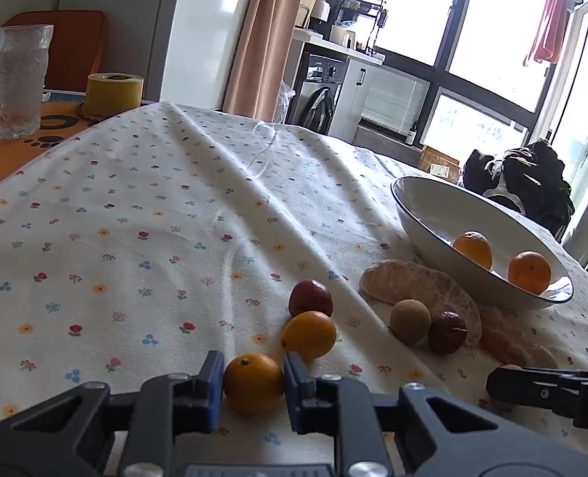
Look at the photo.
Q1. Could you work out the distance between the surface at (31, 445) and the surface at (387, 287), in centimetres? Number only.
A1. 22.6

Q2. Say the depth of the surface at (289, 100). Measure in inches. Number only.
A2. 66.9

